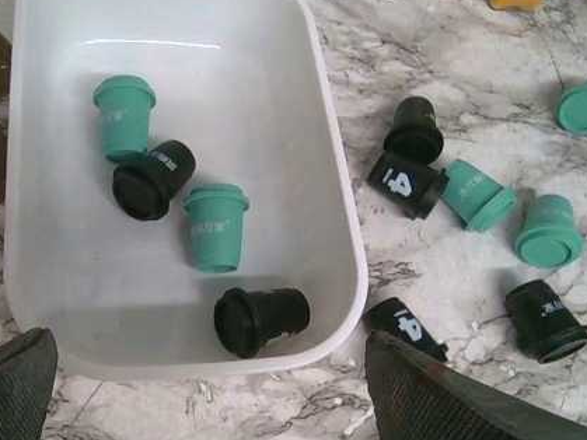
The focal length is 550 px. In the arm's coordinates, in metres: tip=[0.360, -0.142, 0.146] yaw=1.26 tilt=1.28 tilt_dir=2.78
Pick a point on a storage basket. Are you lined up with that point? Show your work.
Storage basket: pixel (60, 252)
Spot straight below the gripper: (149, 416)
Error right in the image ≈ -0.052 m
Error up in the image ≈ 0.084 m
Image right, in the arm's axes = (cos(yaw), sin(yaw)) = (cos(1.26), sin(1.26)) = (0.306, 0.952)
Image up, in the arm's axes = (-sin(yaw), cos(yaw)) = (-0.952, 0.306)
Move = error right · image right + error up · image up = -0.052 · (0.306, 0.952) + 0.084 · (-0.952, 0.306) = (-0.096, -0.024) m
Target = tip + move = (0.360, -0.142) + (-0.096, -0.024) = (0.264, -0.166) m
Distance to move = √((-0.096)² + (-0.024)²) = 0.099 m
Lined up (within 0.02 m)? 0.099 ≥ 0.02, so no
